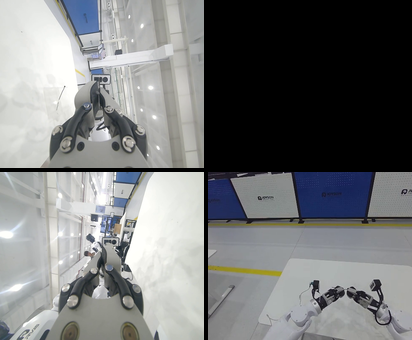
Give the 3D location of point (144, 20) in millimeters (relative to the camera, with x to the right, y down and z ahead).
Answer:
(1997, -3007, 4065)

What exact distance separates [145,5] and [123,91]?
4.50 metres

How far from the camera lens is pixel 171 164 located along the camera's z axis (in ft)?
10.94

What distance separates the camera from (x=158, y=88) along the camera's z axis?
3.80 meters

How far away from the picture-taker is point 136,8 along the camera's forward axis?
4.53m

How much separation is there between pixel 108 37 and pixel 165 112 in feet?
17.67

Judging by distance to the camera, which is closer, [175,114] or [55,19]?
[55,19]

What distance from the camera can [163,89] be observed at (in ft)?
11.94

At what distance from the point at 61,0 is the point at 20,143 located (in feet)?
8.35

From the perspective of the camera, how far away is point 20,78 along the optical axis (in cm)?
18.9

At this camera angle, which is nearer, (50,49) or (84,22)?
(50,49)

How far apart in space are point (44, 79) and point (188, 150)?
438.6 centimetres

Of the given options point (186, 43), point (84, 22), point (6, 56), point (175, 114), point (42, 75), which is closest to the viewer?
point (6, 56)

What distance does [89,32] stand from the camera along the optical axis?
2875 mm

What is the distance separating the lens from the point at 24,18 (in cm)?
22.6

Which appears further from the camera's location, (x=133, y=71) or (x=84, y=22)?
(x=133, y=71)

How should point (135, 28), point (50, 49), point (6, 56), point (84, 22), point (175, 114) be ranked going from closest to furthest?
point (6, 56), point (50, 49), point (84, 22), point (175, 114), point (135, 28)

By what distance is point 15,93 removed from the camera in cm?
17.1

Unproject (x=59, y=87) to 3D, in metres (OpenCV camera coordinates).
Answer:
(-0.193, 0.018, 0.367)

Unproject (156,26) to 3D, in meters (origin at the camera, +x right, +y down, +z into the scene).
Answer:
(2.226, -2.366, 3.591)

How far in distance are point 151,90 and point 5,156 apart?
15.796 ft

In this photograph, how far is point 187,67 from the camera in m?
2.79

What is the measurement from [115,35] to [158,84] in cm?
412.0
